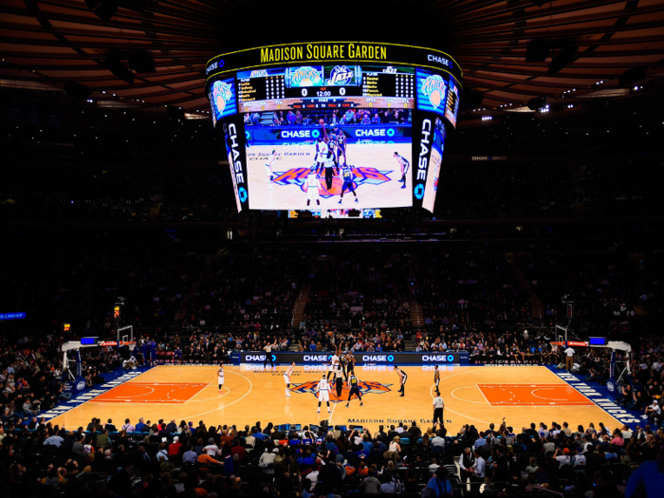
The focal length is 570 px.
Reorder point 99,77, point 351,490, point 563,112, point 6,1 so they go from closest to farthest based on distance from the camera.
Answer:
point 351,490 < point 6,1 < point 99,77 < point 563,112

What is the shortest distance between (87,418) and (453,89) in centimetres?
1894

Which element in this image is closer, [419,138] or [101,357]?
[419,138]

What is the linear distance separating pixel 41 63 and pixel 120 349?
19.6 m

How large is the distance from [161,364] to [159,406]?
1048 centimetres

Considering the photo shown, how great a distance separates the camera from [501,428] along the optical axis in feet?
55.4

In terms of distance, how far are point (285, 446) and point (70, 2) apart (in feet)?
40.5

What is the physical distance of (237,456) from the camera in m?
13.8

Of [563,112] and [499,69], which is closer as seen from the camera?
[499,69]

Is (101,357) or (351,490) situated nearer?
(351,490)

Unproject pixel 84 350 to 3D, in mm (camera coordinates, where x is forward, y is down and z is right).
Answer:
(33906, 6039, -14702)

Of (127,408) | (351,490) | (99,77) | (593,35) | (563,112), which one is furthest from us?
(563,112)

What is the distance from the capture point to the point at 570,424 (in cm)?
2148

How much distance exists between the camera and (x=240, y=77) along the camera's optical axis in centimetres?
1758

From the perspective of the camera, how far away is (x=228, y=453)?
555 inches

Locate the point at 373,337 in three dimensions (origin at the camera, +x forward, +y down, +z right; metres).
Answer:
(37.56, 5.81, 2.72)

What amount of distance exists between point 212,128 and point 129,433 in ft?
119

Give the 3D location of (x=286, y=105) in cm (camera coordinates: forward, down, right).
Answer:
(1788, -449, -141)

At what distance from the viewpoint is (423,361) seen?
3438 cm

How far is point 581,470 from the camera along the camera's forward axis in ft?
38.9

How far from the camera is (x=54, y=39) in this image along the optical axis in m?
17.0

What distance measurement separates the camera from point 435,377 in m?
25.8

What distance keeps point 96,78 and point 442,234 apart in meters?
32.5
